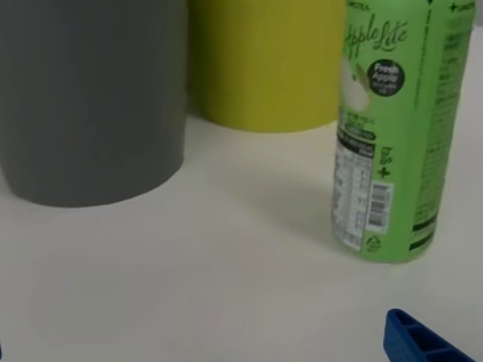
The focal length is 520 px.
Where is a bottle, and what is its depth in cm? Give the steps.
Location: (410, 23)
Edge pixels: (341, 58), (463, 71)
Size in pixels = sqrt((463 - 341)^2 + (71 - 58)^2) = 123 px
Physical size: about 6.1 cm
Depth = focal length * physical size / size in pixels = 520 * 6.1 / 123 = 25.8 cm
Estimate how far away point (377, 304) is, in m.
0.288
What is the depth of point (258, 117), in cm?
49.3
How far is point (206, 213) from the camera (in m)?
0.375
